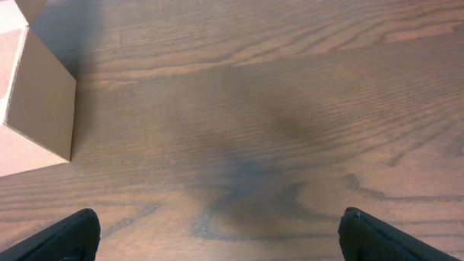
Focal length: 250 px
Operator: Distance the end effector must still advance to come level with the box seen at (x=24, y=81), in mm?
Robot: 182
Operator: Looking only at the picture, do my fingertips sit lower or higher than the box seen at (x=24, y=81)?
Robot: lower
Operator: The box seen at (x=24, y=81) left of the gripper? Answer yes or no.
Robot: yes
